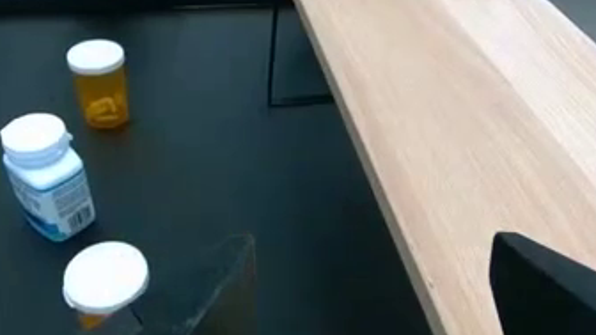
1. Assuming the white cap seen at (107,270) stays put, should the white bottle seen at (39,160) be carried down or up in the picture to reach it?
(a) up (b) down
(b)
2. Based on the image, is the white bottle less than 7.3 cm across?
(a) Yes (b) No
(a)
